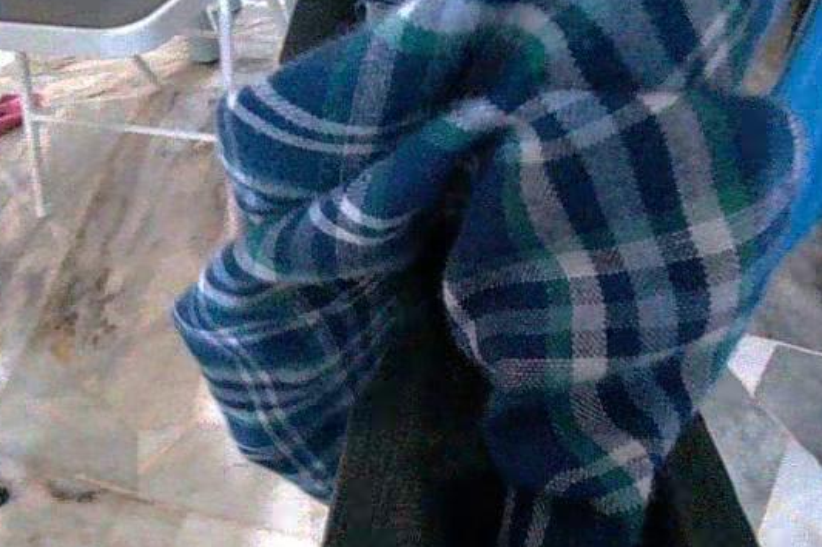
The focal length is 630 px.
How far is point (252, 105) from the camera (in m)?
0.06
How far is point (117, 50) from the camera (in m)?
0.85
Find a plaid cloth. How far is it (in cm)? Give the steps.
Position in the image: (546, 117)
Edges: (280, 71), (754, 304)
Size in the image = √((754 − 280)² + (304 − 71)²) = 528 px
Actual size ≈ 5.0 cm
Distance from the camera = focal length × actual size / size in the image = 630 × 5.0 / 528 = 6.0 cm
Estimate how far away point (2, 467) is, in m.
0.87
